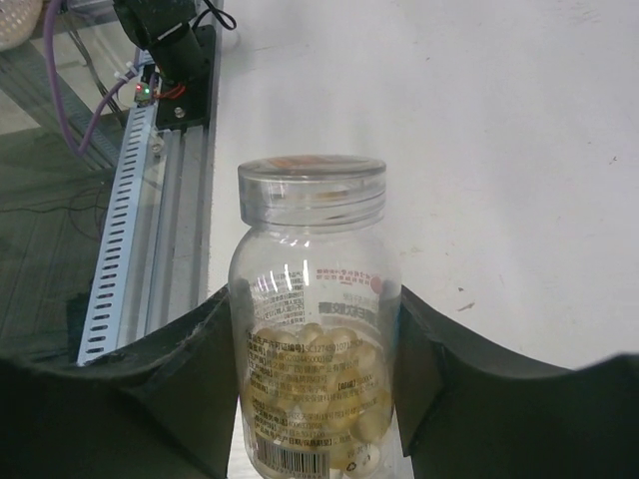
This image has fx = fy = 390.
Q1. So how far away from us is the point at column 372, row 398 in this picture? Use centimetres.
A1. 10.6 cm.

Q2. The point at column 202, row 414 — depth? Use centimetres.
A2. 8.8 cm.

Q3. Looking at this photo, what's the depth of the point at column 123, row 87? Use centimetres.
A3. 56.1 cm.

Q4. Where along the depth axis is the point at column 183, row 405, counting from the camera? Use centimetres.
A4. 7.6 cm.

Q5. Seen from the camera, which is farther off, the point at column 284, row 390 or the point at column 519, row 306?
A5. The point at column 519, row 306.

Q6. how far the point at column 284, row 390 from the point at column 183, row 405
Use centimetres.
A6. 2.9 cm.

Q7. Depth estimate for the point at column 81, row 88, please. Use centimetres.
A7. 87.5 cm.

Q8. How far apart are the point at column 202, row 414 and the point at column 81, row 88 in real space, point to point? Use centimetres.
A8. 102.0 cm.

